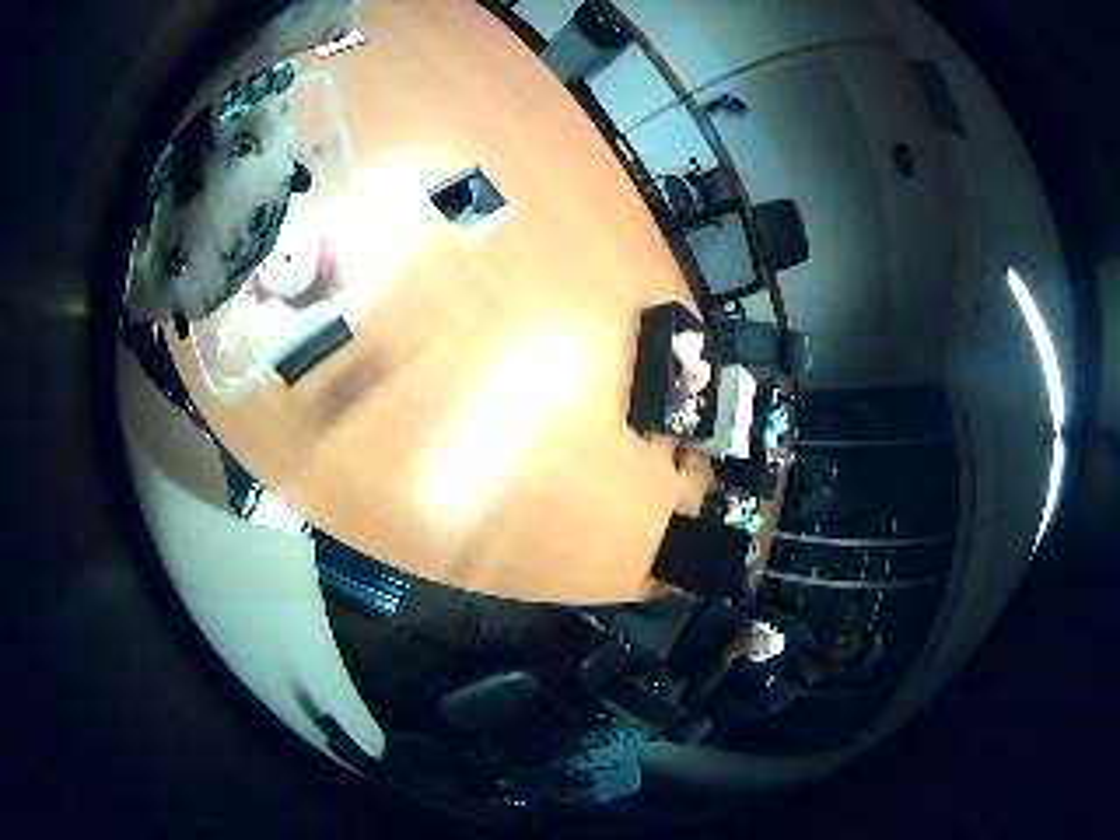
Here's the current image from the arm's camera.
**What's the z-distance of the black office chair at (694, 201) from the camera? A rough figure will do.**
2247 mm

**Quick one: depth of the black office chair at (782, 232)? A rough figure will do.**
814 mm

